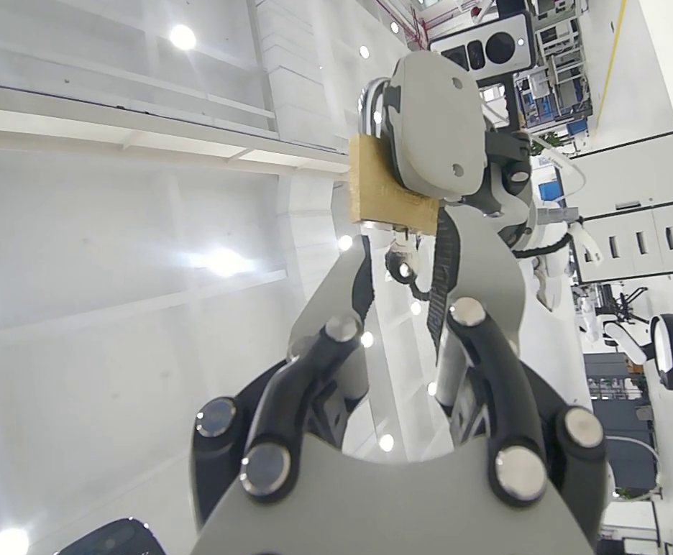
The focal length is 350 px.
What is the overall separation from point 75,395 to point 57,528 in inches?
39.45

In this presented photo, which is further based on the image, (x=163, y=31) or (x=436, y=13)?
(x=436, y=13)

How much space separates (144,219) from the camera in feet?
11.527

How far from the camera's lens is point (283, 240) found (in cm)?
447.0

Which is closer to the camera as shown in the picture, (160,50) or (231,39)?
(160,50)

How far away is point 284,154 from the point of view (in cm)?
385.9

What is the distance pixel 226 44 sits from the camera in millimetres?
4385

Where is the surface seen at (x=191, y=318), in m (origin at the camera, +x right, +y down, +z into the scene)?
(-1.452, 0.406, 3.784)

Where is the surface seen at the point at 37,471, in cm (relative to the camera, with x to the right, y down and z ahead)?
(-225.0, 146.0, 281.0)

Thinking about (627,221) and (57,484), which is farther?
(57,484)

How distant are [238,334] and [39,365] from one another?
1729 mm

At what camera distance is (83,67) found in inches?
125.74

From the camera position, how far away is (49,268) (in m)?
2.992

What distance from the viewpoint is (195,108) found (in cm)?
395.7

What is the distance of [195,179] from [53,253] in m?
1.452

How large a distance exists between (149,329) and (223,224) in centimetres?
132.3

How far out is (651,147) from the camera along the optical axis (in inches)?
62.63

